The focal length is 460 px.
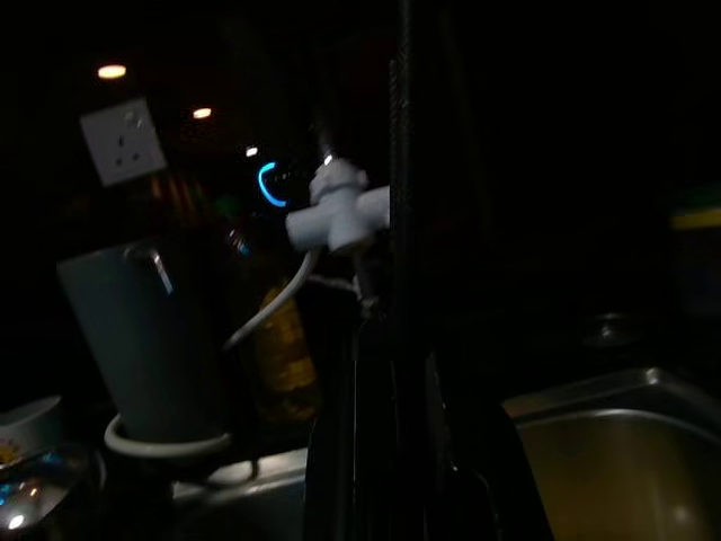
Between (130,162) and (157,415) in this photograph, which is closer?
(157,415)

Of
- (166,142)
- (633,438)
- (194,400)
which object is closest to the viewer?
(633,438)

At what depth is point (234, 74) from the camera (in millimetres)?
514

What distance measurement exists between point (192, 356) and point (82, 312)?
0.12m

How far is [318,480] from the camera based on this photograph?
2.47 inches

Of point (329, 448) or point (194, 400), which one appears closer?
point (329, 448)

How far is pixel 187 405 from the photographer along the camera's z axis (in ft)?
1.50

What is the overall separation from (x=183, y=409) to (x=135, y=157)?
0.964 feet

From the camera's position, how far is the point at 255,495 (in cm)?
45.0

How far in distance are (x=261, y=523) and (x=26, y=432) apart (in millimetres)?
287

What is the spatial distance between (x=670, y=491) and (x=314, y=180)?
15.51 inches

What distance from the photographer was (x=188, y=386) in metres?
0.46

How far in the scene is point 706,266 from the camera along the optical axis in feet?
1.53

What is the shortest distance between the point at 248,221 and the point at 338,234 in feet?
0.73

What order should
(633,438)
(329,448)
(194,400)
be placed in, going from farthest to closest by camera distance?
(194,400) → (633,438) → (329,448)

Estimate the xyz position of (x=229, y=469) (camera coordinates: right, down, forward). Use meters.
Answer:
(-0.134, 0.220, 0.468)

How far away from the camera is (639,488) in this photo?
1.295 ft

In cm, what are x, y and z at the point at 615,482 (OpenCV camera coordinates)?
(23.8, 20.5, 40.6)

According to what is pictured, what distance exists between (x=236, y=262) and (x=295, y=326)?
0.10 metres

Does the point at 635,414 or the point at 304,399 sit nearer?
the point at 635,414

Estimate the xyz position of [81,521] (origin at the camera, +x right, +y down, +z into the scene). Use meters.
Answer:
(-0.185, 0.177, 0.301)

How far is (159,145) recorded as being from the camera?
524mm

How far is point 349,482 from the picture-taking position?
0.06 meters
